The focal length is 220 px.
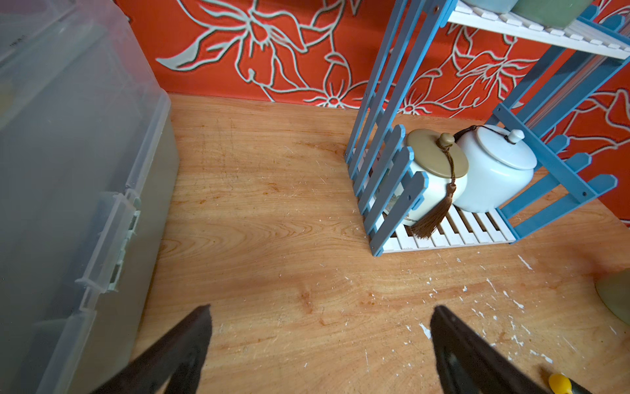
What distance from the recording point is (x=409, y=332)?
292 mm

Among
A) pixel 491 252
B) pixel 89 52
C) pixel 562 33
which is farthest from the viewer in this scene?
pixel 491 252

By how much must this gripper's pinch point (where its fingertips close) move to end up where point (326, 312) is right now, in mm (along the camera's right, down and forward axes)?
(11, 98, 191)

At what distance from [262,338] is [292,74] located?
19.11 inches

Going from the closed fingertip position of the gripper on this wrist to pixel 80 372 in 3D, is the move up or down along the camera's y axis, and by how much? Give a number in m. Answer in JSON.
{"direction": "down", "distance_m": 0.063}

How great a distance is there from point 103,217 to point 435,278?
1.341 ft

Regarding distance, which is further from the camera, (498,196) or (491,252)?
(491,252)

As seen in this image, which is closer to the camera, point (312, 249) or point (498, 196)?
point (312, 249)

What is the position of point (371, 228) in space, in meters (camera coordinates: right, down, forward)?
(0.084, 0.057, 0.351)

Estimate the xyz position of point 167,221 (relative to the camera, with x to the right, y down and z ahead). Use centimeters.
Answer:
(-21.5, 4.1, 31.4)

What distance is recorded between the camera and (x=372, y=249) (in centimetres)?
34.5

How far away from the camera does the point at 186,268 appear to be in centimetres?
28.3

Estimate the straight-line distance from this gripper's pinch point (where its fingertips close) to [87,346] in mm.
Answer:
177

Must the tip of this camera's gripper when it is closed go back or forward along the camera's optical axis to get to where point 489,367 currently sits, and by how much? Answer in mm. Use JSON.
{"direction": "back", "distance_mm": 34}

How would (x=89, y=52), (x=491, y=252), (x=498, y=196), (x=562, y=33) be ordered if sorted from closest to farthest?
(x=89, y=52) < (x=562, y=33) < (x=498, y=196) < (x=491, y=252)

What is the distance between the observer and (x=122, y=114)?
0.723ft

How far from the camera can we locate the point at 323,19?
1.462 ft

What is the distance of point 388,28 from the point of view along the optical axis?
0.944 feet

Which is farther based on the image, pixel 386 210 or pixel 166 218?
pixel 386 210

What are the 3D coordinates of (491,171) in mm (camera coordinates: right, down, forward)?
(269, -27, 344)

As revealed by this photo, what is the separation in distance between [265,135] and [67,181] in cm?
31.7

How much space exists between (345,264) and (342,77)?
419mm

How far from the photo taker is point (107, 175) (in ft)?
0.66

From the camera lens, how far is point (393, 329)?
0.951ft

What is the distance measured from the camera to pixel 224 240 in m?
0.31

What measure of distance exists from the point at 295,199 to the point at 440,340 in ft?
1.01

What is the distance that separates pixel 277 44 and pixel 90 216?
0.43 meters
